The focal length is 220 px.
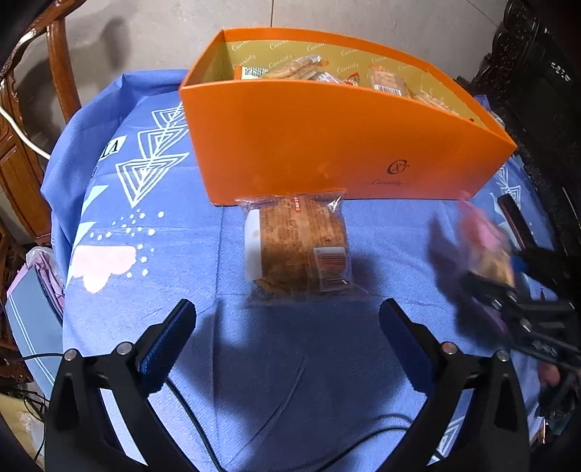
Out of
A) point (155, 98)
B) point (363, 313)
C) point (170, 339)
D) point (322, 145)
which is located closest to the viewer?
point (170, 339)

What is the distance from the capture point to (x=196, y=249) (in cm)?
17.6

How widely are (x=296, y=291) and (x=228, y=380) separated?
0.272 feet

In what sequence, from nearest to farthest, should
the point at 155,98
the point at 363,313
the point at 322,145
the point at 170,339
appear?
the point at 170,339, the point at 322,145, the point at 363,313, the point at 155,98

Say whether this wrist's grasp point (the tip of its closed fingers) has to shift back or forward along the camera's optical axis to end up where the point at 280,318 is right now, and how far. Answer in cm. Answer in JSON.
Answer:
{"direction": "forward", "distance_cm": 2.7}

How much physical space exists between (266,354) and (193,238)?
112mm

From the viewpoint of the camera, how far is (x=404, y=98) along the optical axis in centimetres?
10.7

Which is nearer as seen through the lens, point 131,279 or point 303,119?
point 303,119

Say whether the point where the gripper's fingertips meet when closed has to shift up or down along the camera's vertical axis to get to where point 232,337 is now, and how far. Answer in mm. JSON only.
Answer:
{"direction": "down", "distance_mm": 37}

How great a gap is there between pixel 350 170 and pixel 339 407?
0.19 metres

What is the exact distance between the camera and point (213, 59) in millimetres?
154

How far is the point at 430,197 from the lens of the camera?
0.720 ft

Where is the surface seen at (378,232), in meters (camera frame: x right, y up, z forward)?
(0.086, 0.007, 0.199)

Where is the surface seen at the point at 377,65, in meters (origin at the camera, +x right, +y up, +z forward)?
(0.141, 0.272, 0.249)

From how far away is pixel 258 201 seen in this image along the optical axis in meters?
0.18

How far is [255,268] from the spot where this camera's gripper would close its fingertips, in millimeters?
30

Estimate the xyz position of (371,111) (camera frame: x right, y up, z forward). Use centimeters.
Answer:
(5.4, 8.1, 11.7)

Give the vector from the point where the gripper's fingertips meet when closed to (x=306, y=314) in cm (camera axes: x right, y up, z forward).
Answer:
(1.5, -2.2, 3.0)

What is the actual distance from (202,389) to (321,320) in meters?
0.10

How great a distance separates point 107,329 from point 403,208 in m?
0.31

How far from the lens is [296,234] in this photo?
158mm

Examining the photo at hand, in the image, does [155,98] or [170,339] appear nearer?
[170,339]

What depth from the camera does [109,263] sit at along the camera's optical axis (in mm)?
160

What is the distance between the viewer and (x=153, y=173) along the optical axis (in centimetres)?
21.0

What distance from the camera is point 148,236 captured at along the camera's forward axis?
177 millimetres

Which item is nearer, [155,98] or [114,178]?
[114,178]

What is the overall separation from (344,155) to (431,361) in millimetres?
142
